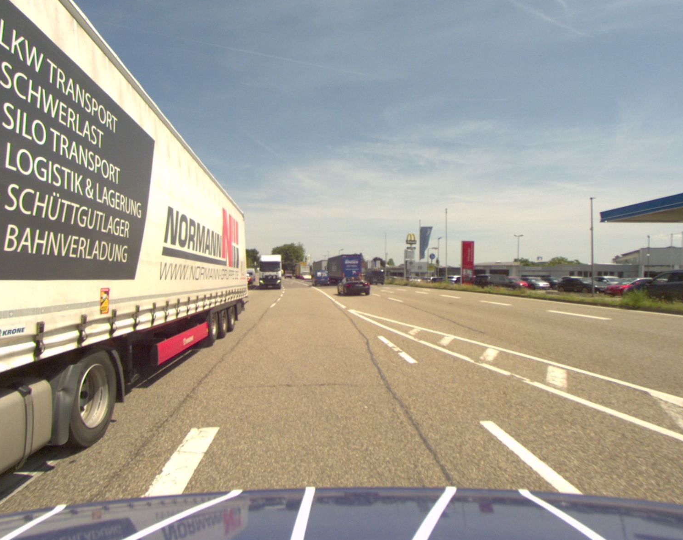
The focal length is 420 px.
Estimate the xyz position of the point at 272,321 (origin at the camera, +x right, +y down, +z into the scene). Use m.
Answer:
(-2.64, 1.91, 15.31)

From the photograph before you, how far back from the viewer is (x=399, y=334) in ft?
35.9

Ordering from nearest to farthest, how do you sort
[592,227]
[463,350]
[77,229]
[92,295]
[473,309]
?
[77,229] < [92,295] < [463,350] < [473,309] < [592,227]

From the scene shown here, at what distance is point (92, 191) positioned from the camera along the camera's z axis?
3.63m

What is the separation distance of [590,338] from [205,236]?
346 inches

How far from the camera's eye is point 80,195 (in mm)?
3414

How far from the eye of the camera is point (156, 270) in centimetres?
528

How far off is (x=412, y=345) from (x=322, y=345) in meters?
2.11

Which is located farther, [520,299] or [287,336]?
[520,299]

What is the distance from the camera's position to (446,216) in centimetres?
4197

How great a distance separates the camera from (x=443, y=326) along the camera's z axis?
39.8ft

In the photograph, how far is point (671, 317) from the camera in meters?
13.3

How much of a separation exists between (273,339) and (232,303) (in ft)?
5.56

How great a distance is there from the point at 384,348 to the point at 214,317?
3836mm

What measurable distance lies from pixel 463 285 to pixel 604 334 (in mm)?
24225

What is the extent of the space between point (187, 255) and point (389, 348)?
15.2 feet

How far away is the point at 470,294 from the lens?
2643 cm

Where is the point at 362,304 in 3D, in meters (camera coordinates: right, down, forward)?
(0.89, 1.73, 20.75)

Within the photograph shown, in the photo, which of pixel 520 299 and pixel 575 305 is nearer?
pixel 575 305

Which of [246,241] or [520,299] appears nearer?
[246,241]

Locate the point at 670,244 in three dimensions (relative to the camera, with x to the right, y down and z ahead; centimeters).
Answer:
(5329, -397, 7255)

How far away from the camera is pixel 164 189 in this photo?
19.1ft

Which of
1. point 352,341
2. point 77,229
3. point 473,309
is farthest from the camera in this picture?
point 473,309
